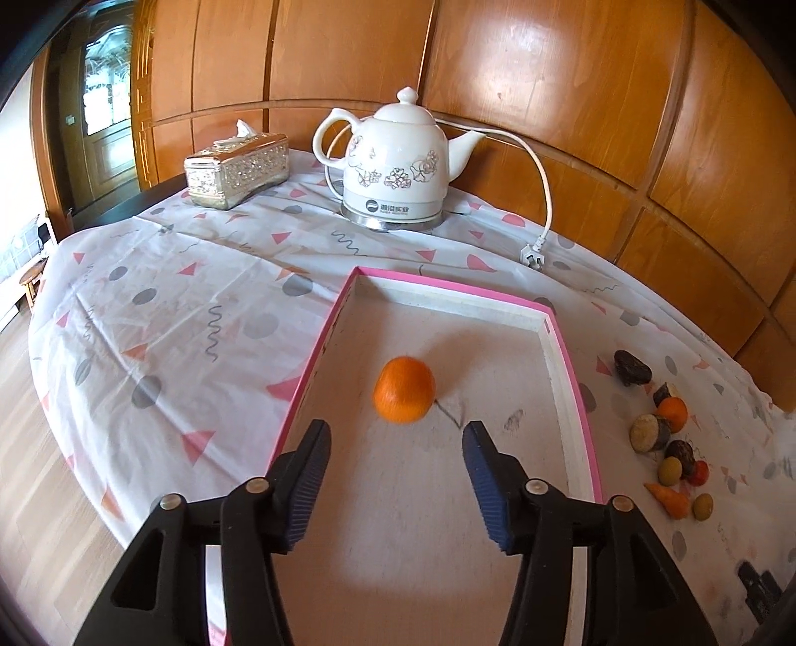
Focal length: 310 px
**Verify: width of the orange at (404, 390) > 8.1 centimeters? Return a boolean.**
false

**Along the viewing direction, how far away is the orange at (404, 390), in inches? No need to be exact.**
7 inches from the camera.

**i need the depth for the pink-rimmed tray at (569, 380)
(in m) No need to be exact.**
0.21 meters, roughly.

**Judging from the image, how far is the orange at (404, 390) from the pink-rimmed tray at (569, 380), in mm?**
About 134 millimeters, straight-line.

